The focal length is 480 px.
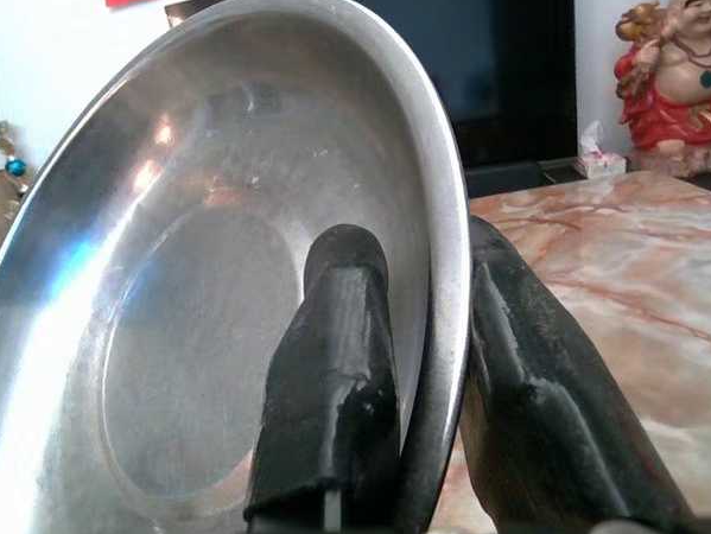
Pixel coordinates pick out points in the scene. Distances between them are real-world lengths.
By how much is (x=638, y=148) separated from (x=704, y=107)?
0.163 metres

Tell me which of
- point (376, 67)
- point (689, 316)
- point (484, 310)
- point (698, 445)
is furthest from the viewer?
point (689, 316)

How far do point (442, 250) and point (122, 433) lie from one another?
0.133 meters

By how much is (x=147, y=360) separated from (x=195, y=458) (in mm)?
43

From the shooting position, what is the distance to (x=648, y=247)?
20.40 inches

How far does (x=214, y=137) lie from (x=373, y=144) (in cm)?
7.3

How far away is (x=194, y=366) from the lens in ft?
0.471

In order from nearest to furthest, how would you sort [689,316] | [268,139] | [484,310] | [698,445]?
1. [484,310]
2. [268,139]
3. [698,445]
4. [689,316]

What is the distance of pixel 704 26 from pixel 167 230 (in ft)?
4.580

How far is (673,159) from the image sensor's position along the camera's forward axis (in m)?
1.166

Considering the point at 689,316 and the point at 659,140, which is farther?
the point at 659,140

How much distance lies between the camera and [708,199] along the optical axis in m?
0.610

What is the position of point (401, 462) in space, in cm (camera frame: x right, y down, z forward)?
(0.6, 2.6, 6.4)

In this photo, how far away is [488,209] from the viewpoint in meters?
0.755

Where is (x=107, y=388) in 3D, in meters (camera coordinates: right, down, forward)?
(-0.086, 0.042, 0.166)

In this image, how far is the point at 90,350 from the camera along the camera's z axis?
0.579 ft

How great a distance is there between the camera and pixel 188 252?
16.5cm

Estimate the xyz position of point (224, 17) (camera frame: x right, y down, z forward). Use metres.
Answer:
(-0.038, -0.073, 0.138)

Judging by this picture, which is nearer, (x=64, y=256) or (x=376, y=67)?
(x=376, y=67)

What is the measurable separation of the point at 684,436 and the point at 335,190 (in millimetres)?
285

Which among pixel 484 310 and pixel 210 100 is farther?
pixel 210 100

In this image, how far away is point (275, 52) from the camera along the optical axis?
5.39 inches

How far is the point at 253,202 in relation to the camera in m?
0.151
